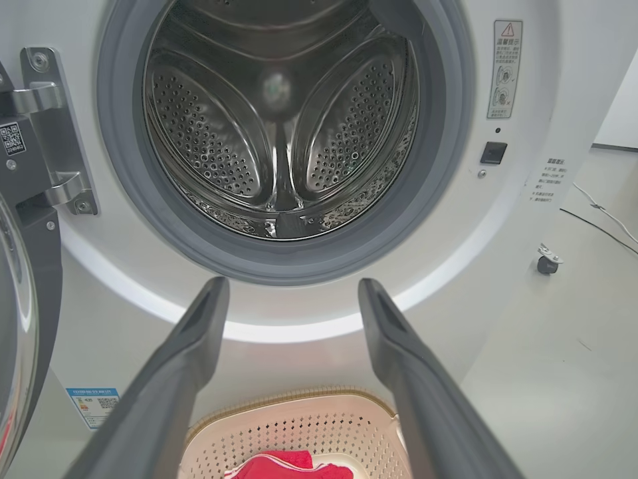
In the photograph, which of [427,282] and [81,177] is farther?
[427,282]

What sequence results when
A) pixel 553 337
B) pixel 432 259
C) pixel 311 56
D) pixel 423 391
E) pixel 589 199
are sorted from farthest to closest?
pixel 589 199 > pixel 553 337 > pixel 311 56 > pixel 432 259 > pixel 423 391

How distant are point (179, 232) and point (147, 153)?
80 mm

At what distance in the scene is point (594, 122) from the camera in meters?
0.308

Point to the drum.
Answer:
[280, 126]

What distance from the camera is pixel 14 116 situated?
0.209 meters

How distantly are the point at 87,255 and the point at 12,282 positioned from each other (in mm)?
180

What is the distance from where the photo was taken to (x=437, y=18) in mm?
257

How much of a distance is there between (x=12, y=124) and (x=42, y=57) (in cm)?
6.3

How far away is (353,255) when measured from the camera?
36.1cm

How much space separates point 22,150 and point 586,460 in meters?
0.857

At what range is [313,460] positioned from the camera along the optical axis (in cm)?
45.4

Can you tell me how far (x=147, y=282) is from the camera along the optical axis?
0.342m

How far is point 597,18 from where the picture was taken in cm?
26.2

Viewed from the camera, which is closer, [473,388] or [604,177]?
[473,388]

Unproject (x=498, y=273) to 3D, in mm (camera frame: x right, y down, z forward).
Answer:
(211, 40, 387)

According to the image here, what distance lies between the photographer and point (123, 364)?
0.374m

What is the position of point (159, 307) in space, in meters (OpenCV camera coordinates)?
(-0.177, 0.076, 0.348)
